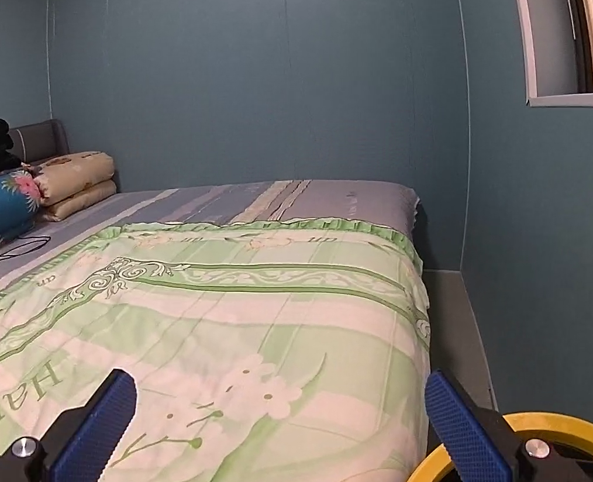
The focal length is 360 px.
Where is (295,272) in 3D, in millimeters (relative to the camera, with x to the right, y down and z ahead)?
(-3, 57, 659)

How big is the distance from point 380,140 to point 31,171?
1778 millimetres

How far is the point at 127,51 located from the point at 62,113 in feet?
2.463

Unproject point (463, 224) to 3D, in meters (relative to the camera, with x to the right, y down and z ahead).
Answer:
(0.841, -0.095, 1.676)

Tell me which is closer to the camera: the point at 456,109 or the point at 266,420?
the point at 266,420

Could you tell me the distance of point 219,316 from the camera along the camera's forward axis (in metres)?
0.555

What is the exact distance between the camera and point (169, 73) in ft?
5.960

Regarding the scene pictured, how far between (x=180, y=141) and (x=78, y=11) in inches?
53.95

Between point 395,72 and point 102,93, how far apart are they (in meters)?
1.781

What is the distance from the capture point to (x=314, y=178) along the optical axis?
71.73 inches

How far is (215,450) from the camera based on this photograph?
0.970 ft

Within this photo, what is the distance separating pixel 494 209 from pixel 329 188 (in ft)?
2.326

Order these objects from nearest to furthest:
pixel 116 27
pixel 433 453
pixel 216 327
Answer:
pixel 433 453
pixel 216 327
pixel 116 27

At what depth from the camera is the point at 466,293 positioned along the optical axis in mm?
1542

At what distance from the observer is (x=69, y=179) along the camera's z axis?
166.7 centimetres

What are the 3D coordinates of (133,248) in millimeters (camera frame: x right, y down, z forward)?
(-447, 15, 915)

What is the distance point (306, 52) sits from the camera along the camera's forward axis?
1606 millimetres

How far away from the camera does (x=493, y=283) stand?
114.3 cm

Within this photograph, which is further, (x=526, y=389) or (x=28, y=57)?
(x=28, y=57)

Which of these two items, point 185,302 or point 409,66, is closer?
point 185,302

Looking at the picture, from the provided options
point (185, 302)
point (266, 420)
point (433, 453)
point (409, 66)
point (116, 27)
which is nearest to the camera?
point (433, 453)

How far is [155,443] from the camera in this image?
1.003ft

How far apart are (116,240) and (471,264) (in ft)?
4.751
